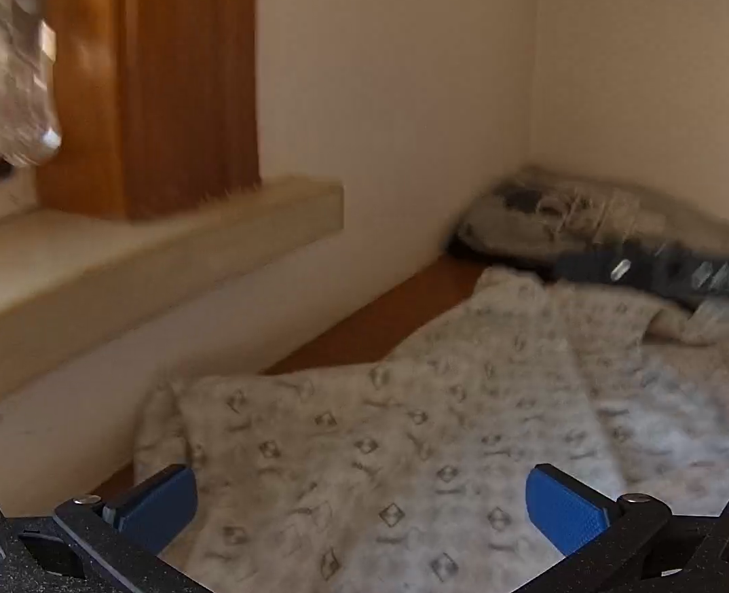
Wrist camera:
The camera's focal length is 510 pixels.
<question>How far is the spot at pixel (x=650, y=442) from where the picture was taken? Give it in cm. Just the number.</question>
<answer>21.7</answer>
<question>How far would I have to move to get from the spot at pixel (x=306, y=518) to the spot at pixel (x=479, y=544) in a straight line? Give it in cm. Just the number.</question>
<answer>6.5</answer>
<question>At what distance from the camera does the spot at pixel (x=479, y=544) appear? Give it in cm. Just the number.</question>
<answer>16.5</answer>
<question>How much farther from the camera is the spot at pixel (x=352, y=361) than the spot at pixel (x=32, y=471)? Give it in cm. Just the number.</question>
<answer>13.5</answer>
